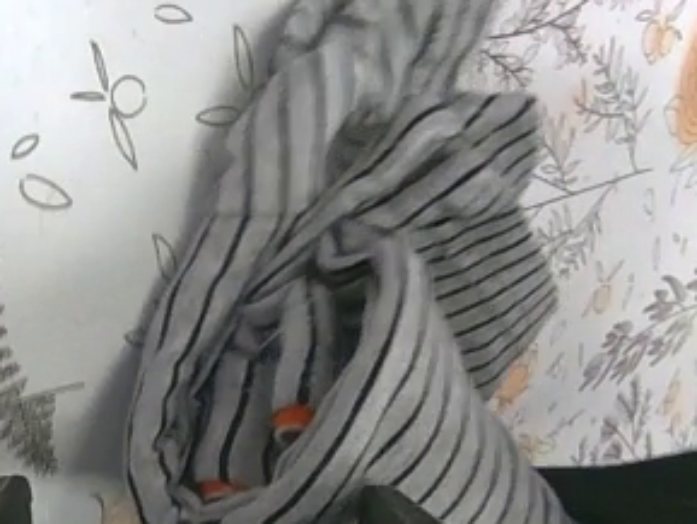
Prompt: Give the depth of the surface at column 377, row 286 relative to the camera. Measure in cm. Leave out the unit.
Response: 15.7

Prompt: Compare the surface at column 488, row 175 with the surface at column 379, row 295: which one is closer to the camera?
Response: surface at column 379, row 295

Prompt: Which is nearer to us in this shot, the surface at column 575, row 155 or the surface at column 141, row 276?
Response: surface at column 141, row 276

Prompt: Determine whether the surface at column 314, row 189 is located at a distance greater than 10 centimeters from the camera.
Response: Yes

Prompt: Depth to the surface at column 353, row 351, please. Measure in cm. Leave out the unit.
Response: 16.0

